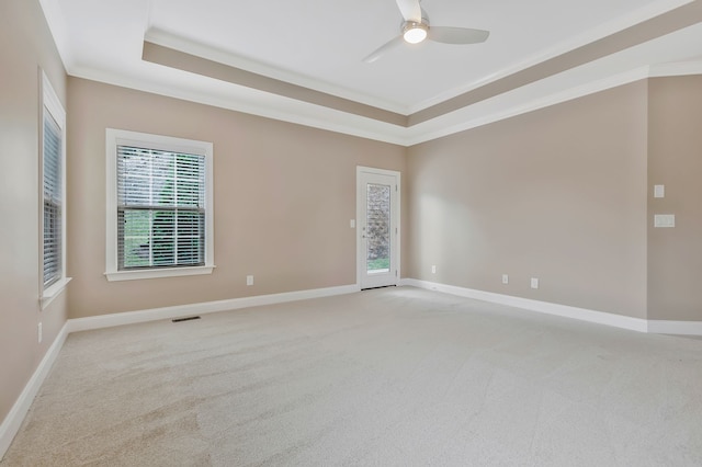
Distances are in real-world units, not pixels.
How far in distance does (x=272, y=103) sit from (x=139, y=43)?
1.61 m

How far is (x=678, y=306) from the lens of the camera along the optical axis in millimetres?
3322

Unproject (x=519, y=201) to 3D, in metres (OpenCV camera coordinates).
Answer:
(2.24, -0.43, 4.41)

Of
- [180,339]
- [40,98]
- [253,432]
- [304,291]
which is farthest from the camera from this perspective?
[304,291]

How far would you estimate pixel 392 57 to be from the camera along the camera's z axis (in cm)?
367

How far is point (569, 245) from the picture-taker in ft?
12.9

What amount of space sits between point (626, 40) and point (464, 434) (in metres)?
3.58

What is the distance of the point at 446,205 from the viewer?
534 cm

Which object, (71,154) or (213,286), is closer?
(71,154)

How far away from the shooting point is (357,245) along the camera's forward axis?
547 cm

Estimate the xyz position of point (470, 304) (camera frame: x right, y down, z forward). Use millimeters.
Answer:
(1629, 968, 4547)

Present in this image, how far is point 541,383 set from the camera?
2281 millimetres

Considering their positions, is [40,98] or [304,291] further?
[304,291]

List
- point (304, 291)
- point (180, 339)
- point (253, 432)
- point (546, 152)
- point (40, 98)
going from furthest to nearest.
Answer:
point (304, 291), point (546, 152), point (180, 339), point (40, 98), point (253, 432)

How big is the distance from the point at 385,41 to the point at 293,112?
1.73 meters

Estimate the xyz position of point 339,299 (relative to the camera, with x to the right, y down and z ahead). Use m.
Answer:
(-0.17, 0.97, 4.85)

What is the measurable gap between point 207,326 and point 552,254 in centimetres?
411

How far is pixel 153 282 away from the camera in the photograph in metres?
3.77

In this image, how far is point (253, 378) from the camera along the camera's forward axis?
7.73 ft

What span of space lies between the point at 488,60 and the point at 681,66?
5.85 ft

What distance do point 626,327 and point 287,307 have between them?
3.83m

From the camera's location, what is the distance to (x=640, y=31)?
2.88 metres

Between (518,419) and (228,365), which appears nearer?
(518,419)
